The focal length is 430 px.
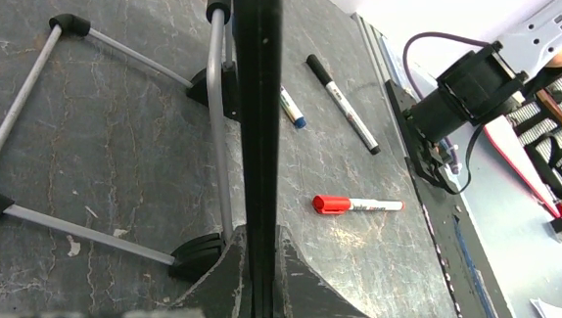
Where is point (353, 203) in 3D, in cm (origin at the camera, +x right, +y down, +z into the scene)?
(6.4, 3.9, 37.6)

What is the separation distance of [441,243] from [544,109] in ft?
11.966

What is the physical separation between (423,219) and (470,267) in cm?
7.9

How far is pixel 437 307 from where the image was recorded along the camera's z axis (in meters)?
0.385

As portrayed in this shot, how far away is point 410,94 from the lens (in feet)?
2.372

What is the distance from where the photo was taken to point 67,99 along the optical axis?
0.244 m

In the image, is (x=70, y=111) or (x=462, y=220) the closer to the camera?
(x=70, y=111)

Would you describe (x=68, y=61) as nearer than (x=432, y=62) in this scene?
Yes

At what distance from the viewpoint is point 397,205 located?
43.2cm

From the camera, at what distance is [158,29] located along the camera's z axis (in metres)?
0.348

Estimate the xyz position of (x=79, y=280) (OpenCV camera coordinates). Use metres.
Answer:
(-0.092, 0.055, 0.188)

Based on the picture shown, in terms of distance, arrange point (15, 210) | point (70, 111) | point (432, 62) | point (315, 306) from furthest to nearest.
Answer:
1. point (432, 62)
2. point (70, 111)
3. point (15, 210)
4. point (315, 306)

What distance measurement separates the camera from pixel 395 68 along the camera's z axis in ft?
2.538

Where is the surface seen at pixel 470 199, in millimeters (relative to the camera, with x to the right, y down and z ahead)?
(278, 59, 627)

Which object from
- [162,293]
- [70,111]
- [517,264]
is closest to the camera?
[162,293]

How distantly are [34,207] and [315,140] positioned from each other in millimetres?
270

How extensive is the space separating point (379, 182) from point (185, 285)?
28.4cm

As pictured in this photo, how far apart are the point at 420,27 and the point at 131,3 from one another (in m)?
0.675

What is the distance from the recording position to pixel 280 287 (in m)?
0.090

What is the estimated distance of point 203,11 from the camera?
1.372 ft

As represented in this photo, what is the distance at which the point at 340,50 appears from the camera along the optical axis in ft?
2.054

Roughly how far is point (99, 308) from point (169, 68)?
19.7 centimetres

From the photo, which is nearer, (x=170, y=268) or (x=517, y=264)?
(x=170, y=268)
